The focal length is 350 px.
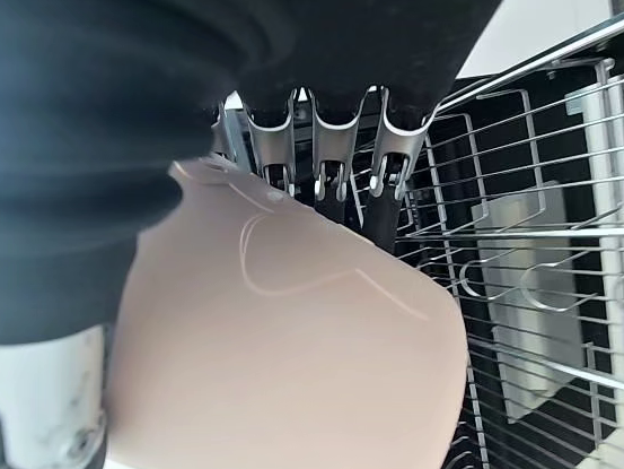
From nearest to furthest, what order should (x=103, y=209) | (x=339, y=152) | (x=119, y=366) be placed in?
1. (x=103, y=209)
2. (x=119, y=366)
3. (x=339, y=152)

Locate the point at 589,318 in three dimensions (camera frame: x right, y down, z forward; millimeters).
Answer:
(395, 120, 514)

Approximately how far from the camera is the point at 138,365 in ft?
0.260

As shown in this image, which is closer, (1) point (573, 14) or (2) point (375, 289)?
(2) point (375, 289)

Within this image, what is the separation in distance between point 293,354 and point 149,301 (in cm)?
3.7

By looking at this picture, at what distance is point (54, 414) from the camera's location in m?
0.058

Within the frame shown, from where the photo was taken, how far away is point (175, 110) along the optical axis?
0.054 metres

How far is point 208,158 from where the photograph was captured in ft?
0.316

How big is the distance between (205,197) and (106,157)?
1.58 inches

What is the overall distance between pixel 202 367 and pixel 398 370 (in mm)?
51

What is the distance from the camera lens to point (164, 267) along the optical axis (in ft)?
0.267

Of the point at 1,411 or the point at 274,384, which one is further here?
the point at 274,384

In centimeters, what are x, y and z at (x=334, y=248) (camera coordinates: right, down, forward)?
(0.6, 0.4, 9.8)

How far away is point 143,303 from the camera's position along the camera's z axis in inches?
3.14

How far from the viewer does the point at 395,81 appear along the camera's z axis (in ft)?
0.278

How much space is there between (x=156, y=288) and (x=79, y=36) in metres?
0.054

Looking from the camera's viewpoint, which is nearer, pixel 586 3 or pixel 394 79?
pixel 394 79

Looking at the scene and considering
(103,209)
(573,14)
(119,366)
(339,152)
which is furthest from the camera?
(573,14)

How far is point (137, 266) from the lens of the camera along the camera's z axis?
3.15 inches

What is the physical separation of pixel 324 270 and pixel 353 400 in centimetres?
3.5

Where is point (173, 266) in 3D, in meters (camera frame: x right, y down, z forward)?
(-0.033, 0.007, 0.082)

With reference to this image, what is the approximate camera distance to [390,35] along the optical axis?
0.068 metres

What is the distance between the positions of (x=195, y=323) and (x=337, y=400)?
4.1 centimetres
